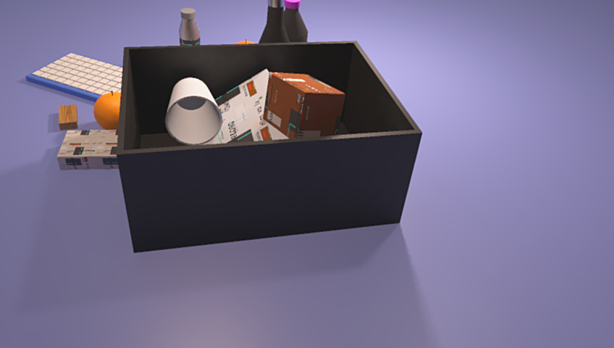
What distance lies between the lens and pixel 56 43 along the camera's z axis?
48.38 inches

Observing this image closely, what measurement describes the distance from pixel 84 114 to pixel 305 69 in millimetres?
428

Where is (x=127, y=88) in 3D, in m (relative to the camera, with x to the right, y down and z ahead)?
(-0.263, -0.126, 0.776)

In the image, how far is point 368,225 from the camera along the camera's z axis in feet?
2.683

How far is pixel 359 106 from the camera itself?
0.944 m

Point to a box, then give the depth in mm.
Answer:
[302, 106], 705 mm

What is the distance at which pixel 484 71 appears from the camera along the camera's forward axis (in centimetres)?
128.7

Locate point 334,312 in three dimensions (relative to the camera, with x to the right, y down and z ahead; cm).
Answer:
(3.6, 17.9, 68.6)

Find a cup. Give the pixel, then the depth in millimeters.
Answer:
[192,113], 903 millimeters

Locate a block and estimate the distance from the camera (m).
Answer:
(68, 117), 0.966 m

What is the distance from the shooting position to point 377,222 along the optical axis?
2.685 feet

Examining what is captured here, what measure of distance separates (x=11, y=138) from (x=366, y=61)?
63.1 cm

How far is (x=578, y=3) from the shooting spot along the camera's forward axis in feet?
5.747

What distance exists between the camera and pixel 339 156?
2.356 ft

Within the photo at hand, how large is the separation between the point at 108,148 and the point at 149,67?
15.3 centimetres

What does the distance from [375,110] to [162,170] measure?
1.222 feet

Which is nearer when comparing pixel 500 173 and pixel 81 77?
pixel 500 173

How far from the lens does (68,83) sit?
1.057 meters

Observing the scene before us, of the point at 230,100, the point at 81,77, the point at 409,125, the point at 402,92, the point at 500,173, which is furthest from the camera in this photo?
the point at 402,92
